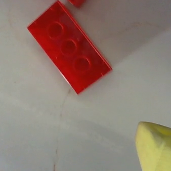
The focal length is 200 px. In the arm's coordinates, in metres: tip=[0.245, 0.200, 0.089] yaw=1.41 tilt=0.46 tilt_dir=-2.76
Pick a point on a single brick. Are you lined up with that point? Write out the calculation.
Single brick: pixel (69, 45)
Going straight down, the gripper lands at: (84, 93)
Gap right in the image ≈ -0.009 m
Gap up in the image ≈ 0.040 m
Image right, in the arm's axes = (cos(yaw), sin(yaw)) = (cos(1.41), sin(1.41)) = (0.160, 0.987)
Image up, in the arm's axes = (-sin(yaw), cos(yaw)) = (-0.987, 0.160)
Move = gap right · image right + gap up · image up = -0.009 · (0.160, 0.987) + 0.040 · (-0.987, 0.160) = (-0.041, -0.002) m
Goal = tip + move = (0.245, 0.200) + (-0.041, -0.002) = (0.204, 0.198) m
Length of the move = √((-0.041)² + (-0.002)²) = 0.041 m
Lined up (within 0.02 m)? 0.041 ≥ 0.02, so no
